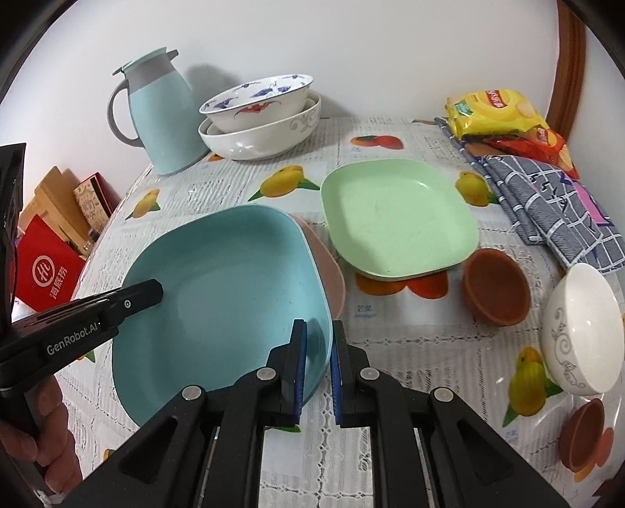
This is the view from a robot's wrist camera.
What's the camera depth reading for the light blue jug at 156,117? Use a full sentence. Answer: The light blue jug at 156,117 lies at roughly 27.2 cm from the camera.
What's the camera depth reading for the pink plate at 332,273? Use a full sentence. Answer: The pink plate at 332,273 lies at roughly 16.3 cm from the camera.
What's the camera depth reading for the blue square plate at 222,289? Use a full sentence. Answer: The blue square plate at 222,289 lies at roughly 16.6 cm from the camera.
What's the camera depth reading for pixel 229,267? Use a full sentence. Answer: Pixel 229,267 lies at roughly 17.2 cm from the camera.
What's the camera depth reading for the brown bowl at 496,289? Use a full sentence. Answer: The brown bowl at 496,289 lies at roughly 17.1 cm from the camera.
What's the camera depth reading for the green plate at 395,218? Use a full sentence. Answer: The green plate at 395,218 lies at roughly 23.8 cm from the camera.
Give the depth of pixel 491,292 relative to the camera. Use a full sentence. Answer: In this image, the depth of pixel 491,292 is roughly 17.3 cm.
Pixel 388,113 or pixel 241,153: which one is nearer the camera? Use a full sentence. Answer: Checking pixel 388,113 against pixel 241,153, the one with less depth is pixel 241,153.
